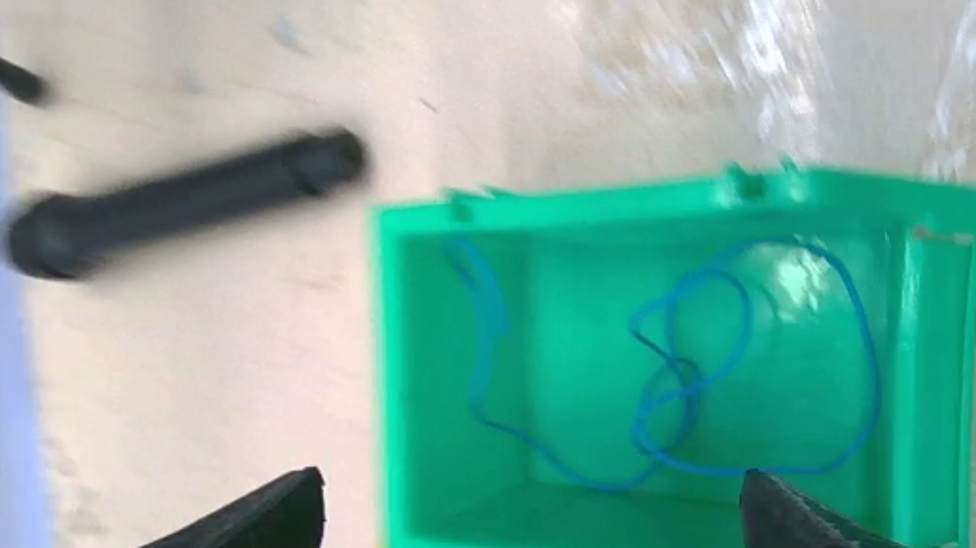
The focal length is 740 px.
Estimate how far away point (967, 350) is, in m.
0.211
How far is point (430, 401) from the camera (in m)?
0.255
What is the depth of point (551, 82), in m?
0.293
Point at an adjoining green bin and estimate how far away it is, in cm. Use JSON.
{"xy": [517, 371], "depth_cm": 30.1}
